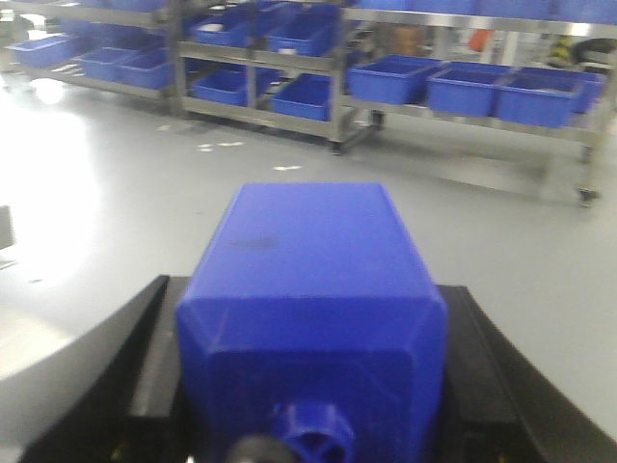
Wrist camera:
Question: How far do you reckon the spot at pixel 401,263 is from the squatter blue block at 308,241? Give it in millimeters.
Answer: About 20 mm.

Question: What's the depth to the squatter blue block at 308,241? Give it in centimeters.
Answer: About 9.9 cm.

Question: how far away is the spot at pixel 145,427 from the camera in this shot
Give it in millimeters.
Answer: About 78 mm.

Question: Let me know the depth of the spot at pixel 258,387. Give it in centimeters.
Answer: About 7.7 cm.

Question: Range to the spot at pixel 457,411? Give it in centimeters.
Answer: About 7.6 cm.

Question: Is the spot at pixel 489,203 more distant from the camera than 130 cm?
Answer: Yep.

